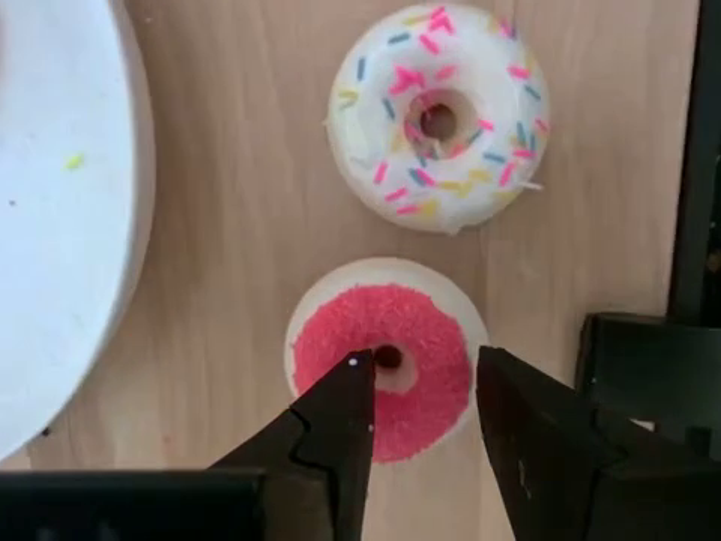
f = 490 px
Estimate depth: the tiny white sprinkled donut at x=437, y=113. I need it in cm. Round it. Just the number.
11
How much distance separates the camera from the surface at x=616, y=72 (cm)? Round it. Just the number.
11
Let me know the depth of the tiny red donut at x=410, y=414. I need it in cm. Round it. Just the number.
11
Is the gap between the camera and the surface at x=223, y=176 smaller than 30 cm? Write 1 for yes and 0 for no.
1
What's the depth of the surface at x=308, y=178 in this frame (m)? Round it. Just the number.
0.13
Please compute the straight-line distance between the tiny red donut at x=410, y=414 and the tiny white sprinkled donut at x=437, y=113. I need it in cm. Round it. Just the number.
7
